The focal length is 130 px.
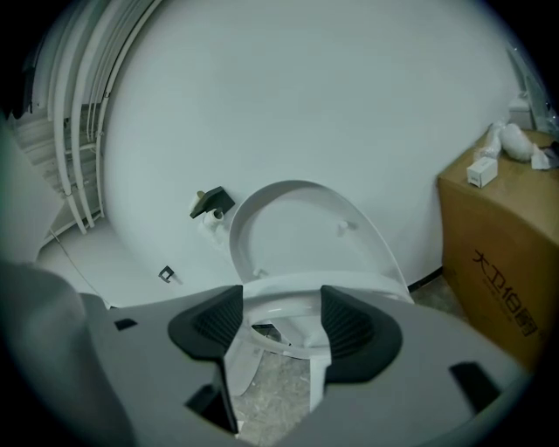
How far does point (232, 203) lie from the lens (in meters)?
0.545

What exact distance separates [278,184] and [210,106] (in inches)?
18.63

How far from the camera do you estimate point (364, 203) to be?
420mm

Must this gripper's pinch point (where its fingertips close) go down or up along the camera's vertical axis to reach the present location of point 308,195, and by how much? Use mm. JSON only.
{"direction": "up", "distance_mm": 109}

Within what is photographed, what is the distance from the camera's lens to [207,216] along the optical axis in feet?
1.581

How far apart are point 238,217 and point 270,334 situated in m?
1.135

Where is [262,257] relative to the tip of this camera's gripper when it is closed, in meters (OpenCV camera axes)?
(-0.035, 0.046, 0.243)

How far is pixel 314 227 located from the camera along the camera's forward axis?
0.947 feet

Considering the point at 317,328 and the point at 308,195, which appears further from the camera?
the point at 317,328

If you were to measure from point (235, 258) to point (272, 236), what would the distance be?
11.9cm

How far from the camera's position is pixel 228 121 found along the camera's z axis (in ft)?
1.316

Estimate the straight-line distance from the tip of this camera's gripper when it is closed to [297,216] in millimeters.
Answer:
204

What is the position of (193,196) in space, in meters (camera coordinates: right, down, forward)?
(-0.422, -0.123, 0.590)

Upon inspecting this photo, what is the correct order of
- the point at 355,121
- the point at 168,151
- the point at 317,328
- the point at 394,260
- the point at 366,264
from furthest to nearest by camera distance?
the point at 168,151 → the point at 317,328 → the point at 355,121 → the point at 366,264 → the point at 394,260

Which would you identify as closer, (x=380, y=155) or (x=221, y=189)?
(x=380, y=155)

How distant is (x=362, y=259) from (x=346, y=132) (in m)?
0.374

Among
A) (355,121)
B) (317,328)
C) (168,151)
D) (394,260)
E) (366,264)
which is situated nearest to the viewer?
(394,260)

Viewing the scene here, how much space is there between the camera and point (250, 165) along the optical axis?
46.0cm

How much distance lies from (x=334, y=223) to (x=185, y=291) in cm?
164.5

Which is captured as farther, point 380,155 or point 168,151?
point 168,151

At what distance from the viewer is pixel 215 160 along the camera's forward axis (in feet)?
1.577

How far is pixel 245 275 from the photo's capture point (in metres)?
0.351

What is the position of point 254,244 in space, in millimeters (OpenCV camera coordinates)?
(-62, 63, 345)

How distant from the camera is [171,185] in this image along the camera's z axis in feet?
1.960

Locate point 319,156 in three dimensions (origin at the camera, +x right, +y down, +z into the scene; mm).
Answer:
(135, -211, 394)

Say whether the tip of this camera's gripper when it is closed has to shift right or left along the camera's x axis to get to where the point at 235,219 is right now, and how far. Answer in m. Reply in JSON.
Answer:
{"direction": "left", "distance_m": 0.094}

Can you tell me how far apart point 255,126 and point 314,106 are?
0.674ft
